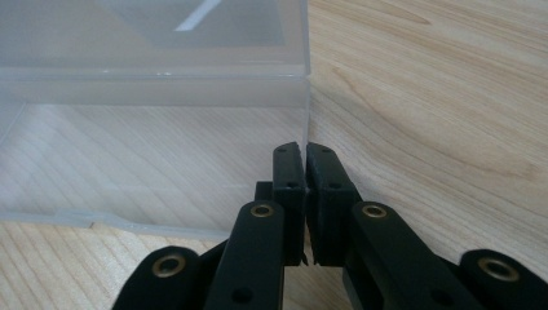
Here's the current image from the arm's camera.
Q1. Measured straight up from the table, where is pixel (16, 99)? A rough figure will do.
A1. Its height is 0.00 metres.

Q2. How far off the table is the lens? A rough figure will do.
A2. It's 0.12 metres up.

